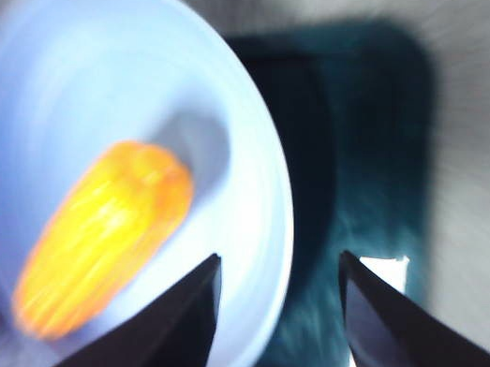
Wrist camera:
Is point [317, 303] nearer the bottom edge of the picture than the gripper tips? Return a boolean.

True

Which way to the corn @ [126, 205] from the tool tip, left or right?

Left

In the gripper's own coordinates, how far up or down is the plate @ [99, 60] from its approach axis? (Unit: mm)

Up by 44mm

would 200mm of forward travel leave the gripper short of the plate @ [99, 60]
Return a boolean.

False

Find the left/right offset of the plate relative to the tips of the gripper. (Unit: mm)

Left by 91mm

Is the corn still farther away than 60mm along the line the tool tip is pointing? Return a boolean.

False

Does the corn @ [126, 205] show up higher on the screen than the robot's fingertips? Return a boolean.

True

